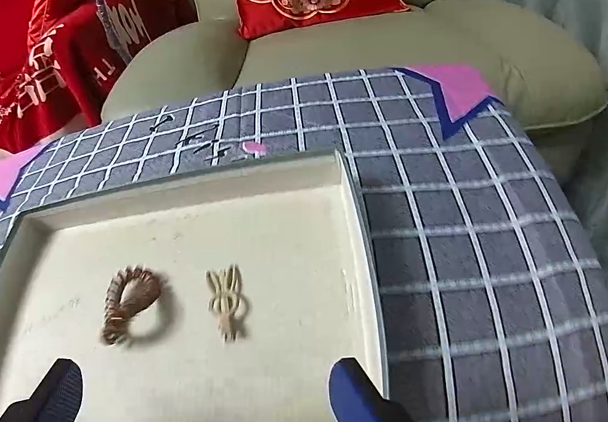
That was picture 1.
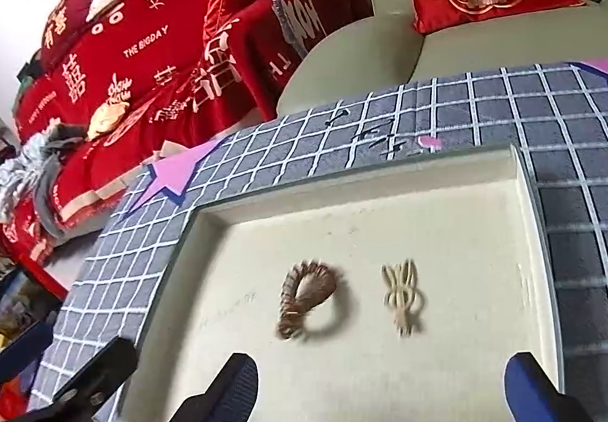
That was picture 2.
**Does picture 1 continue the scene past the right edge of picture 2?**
Yes.

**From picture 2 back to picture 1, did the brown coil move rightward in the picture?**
No.

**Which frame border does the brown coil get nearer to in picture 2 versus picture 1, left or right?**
Right.

